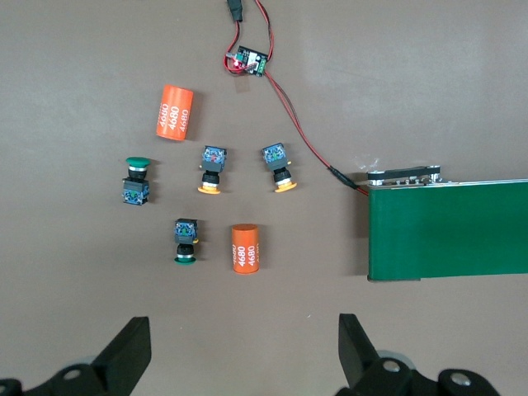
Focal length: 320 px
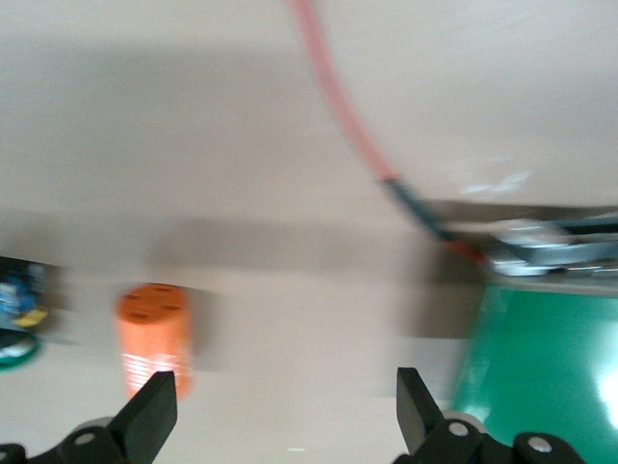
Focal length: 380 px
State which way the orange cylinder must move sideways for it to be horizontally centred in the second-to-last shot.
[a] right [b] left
a
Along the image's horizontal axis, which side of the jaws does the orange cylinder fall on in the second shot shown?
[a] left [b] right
a
